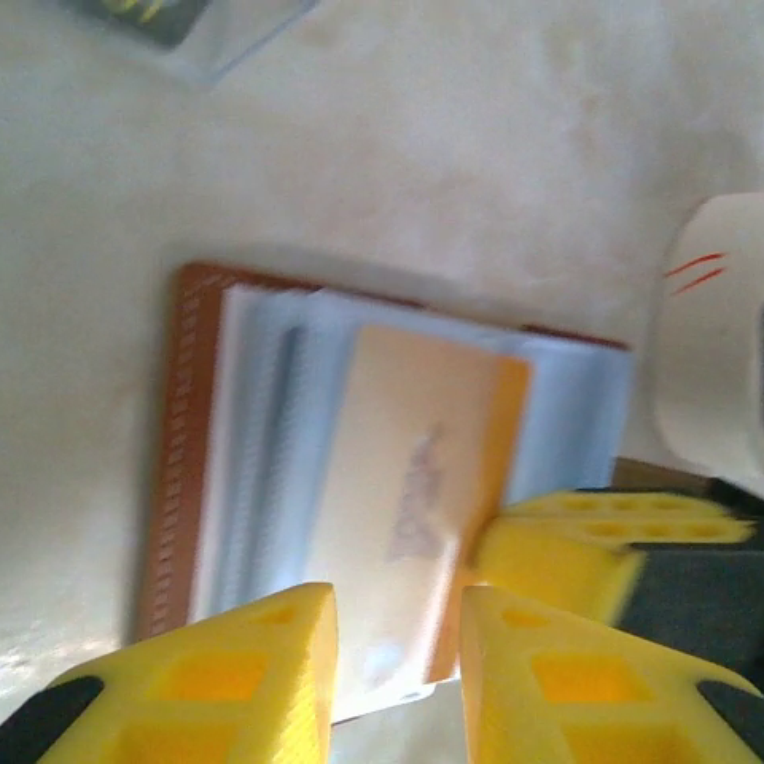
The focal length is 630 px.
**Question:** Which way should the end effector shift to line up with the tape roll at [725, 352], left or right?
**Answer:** right

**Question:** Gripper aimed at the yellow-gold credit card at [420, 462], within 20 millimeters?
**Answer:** yes

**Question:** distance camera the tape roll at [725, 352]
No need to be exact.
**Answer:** 222 millimeters

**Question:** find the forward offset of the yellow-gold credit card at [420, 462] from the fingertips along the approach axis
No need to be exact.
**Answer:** 52 millimeters

